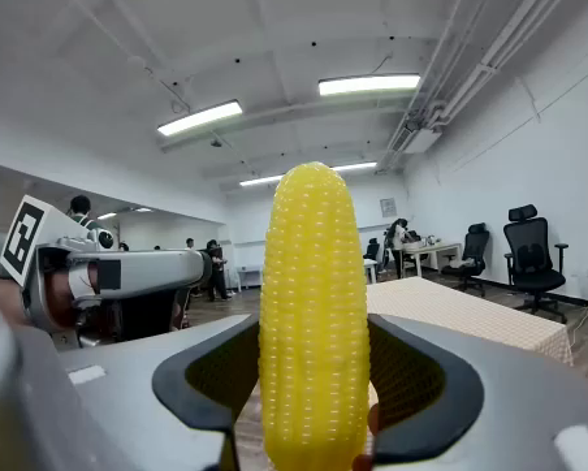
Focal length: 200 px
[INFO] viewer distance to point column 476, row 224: 231.7 cm
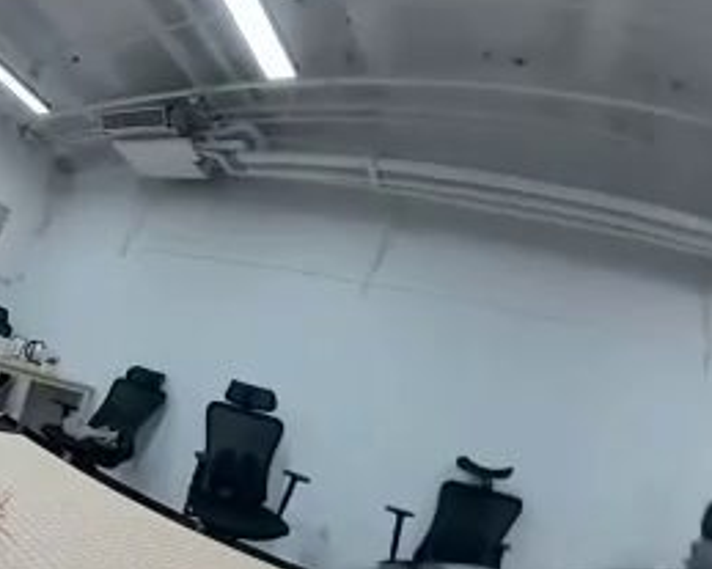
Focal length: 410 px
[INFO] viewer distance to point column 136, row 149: 355.1 cm
